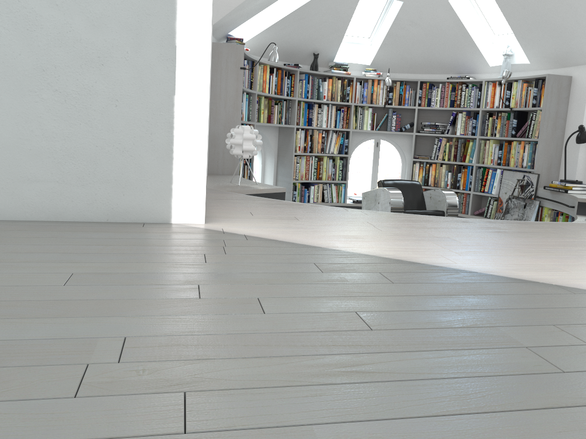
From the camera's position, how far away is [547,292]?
172cm

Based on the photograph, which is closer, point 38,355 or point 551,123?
point 38,355

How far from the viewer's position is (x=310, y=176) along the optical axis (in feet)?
24.2

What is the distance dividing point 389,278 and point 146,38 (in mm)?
1592

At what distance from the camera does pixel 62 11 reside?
2.31 meters

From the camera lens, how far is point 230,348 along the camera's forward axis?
44.6 inches

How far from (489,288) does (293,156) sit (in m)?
5.52

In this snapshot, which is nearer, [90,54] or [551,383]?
[551,383]

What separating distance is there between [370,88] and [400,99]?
0.46m

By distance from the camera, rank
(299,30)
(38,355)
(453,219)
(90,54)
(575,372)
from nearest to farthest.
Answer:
(38,355)
(575,372)
(90,54)
(453,219)
(299,30)

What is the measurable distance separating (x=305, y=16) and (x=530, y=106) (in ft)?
10.0

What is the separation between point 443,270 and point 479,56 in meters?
5.85

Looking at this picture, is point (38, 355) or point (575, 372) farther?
point (575, 372)

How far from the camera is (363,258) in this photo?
204cm

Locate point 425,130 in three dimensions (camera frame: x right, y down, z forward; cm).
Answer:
(194, -108, 744)

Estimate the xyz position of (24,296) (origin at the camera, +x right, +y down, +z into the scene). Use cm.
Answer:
(-73, 25, 139)

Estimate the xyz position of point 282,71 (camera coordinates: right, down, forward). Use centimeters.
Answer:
(-13, -178, 680)

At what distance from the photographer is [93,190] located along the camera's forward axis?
8.04ft

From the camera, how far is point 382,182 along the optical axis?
5.80m

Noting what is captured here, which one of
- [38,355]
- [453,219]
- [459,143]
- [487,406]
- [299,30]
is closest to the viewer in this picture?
[487,406]

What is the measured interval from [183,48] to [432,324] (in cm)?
177

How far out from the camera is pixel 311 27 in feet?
21.8

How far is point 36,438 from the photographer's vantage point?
77cm
